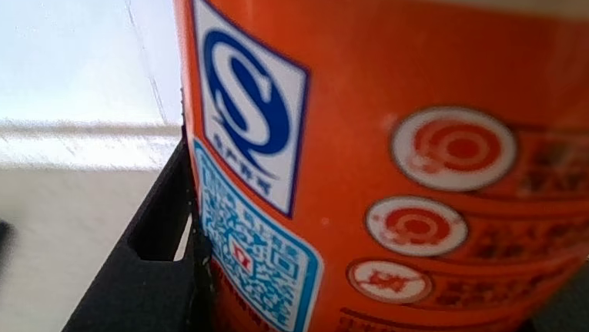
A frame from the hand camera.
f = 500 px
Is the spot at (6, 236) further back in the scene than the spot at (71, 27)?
Yep

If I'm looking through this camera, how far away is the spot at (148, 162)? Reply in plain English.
As far as I can tell, the spot at (148, 162) is 16.9 inches from the camera.

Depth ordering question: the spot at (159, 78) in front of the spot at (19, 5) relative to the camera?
Nope

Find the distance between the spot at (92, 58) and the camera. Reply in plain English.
In camera coordinates, the spot at (92, 58) has a depth of 13.7 inches.

